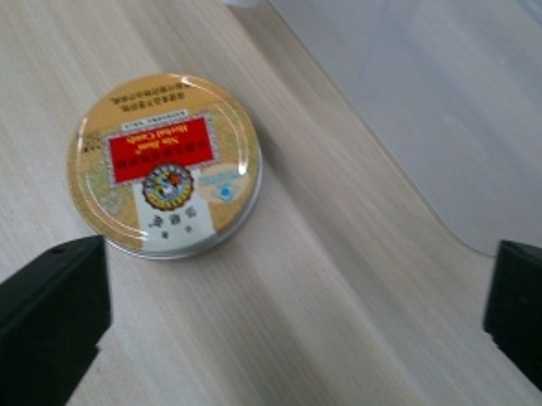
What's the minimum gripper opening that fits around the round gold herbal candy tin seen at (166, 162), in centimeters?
6.9cm

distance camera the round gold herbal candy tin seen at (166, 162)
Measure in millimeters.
143mm

